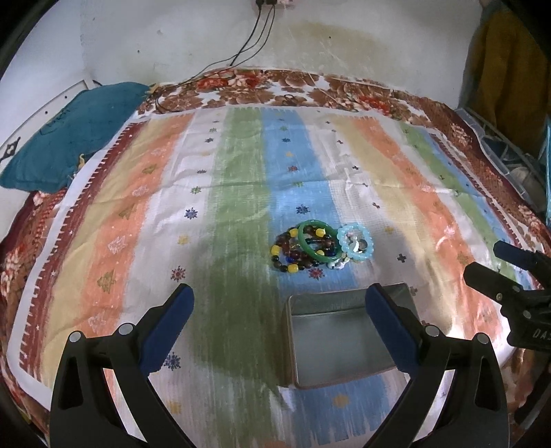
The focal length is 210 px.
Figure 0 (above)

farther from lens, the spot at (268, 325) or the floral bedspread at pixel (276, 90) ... The floral bedspread at pixel (276, 90).
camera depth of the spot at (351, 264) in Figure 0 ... 294 millimetres.
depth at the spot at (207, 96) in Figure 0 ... 660 millimetres.
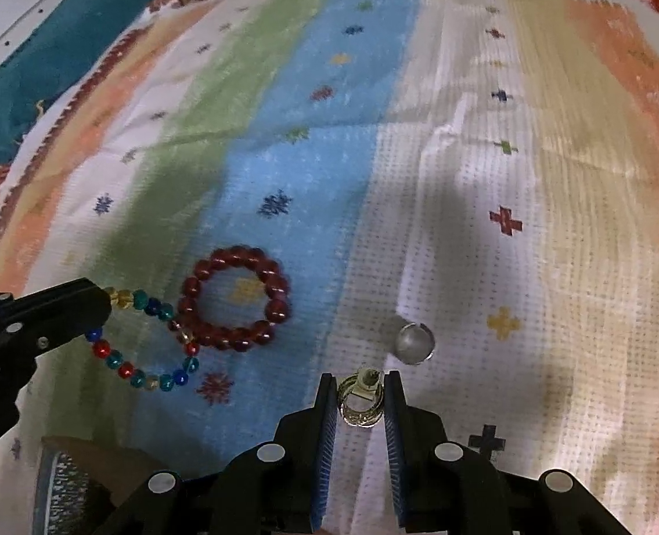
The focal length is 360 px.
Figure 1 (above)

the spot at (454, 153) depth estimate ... 203 millimetres.
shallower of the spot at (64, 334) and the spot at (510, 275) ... The spot at (64, 334).
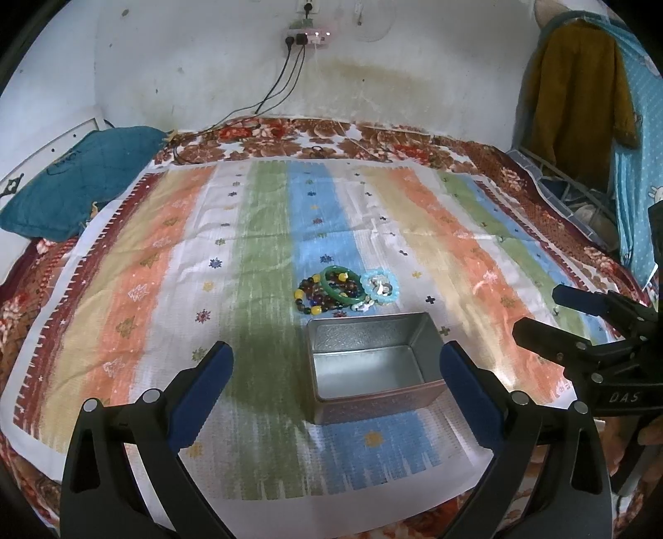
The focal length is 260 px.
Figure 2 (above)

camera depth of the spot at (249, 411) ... 228 millimetres.
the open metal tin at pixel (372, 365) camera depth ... 292 millimetres.
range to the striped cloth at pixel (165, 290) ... 326 millimetres.
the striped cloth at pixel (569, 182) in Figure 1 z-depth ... 176 millimetres.
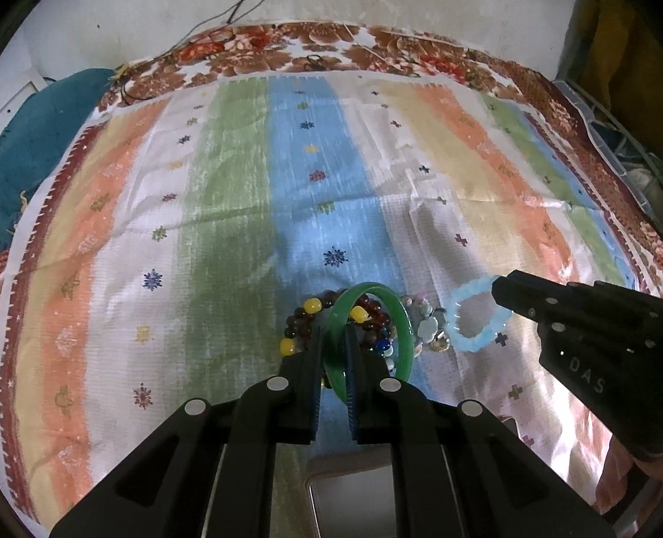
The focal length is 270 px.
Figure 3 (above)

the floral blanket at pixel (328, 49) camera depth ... 516 millimetres.
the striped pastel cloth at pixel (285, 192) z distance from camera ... 287 millimetres.
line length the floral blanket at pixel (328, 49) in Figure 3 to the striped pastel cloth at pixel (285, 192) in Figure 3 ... 536 millimetres.
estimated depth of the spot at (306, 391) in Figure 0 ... 180 millimetres.
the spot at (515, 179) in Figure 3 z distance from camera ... 351 millimetres.
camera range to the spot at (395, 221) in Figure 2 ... 532 millimetres.
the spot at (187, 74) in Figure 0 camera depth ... 702 millimetres.
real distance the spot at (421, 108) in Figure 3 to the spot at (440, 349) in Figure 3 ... 439 millimetres.
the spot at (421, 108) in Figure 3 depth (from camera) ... 420 millimetres.
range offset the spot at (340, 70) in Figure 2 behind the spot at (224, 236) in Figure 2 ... 330 millimetres.
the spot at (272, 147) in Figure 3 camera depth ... 324 millimetres.
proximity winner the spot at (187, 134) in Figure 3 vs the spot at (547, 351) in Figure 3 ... The spot at (547, 351) in Figure 3.
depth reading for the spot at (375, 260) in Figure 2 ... 436 millimetres.
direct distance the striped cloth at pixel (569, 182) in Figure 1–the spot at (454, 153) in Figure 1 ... 75 millimetres.
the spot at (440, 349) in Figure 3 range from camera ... 213 millimetres.
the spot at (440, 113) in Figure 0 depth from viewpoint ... 743 millimetres.
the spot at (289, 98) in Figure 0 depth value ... 680 millimetres.
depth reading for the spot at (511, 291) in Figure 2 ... 427 millimetres.
